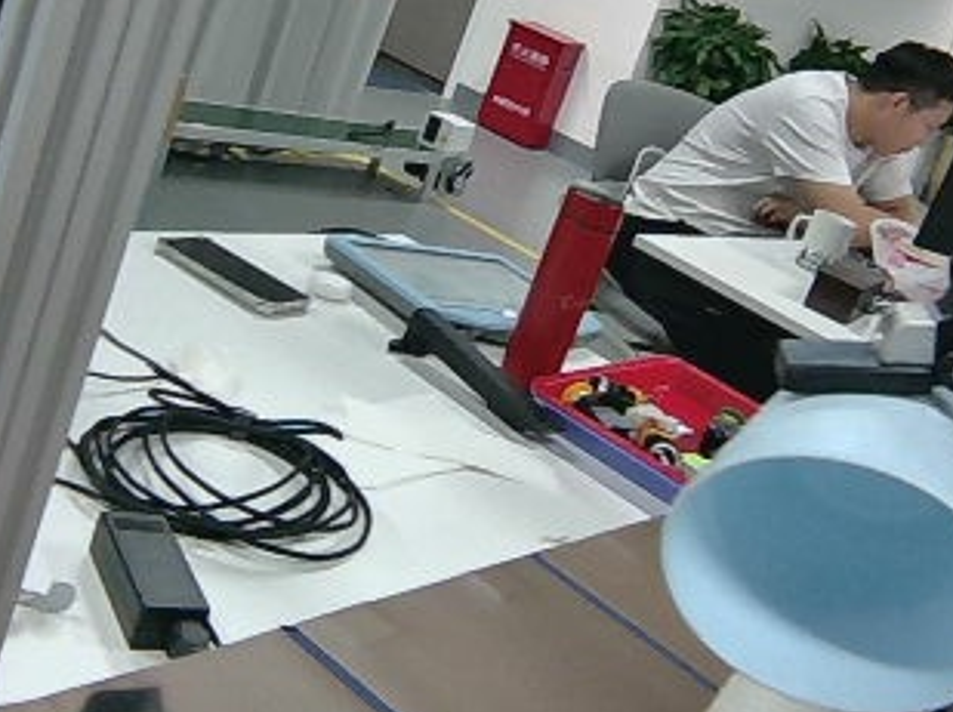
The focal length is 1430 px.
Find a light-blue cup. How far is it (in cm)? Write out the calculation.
Pixel: (840, 547)
Endpoints: (840, 396), (840, 707)
Size in the image = 707 − 396 = 311 px
Real size ≈ 8.4 cm
Distance from the camera = focal length × real size / size in the image = 1430 × 8.4 / 311 = 38.6 cm
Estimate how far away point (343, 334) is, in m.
1.47
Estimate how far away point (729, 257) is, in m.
2.52
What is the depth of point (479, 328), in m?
1.53
